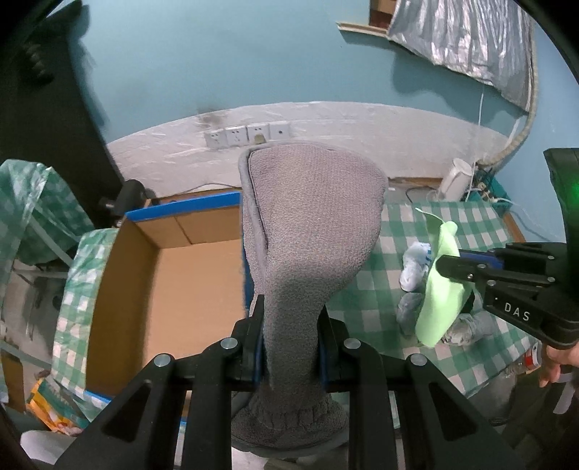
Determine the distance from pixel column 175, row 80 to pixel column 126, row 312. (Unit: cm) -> 75.5 cm
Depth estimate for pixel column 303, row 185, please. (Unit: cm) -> 12.1 cm
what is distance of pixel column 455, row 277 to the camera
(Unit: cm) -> 14.5 cm
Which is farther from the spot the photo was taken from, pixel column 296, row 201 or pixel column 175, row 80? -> Pixel column 175, row 80
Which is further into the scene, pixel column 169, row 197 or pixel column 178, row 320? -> Pixel column 169, row 197
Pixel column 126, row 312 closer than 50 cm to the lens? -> Yep
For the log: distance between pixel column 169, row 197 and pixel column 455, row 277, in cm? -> 115.5 cm
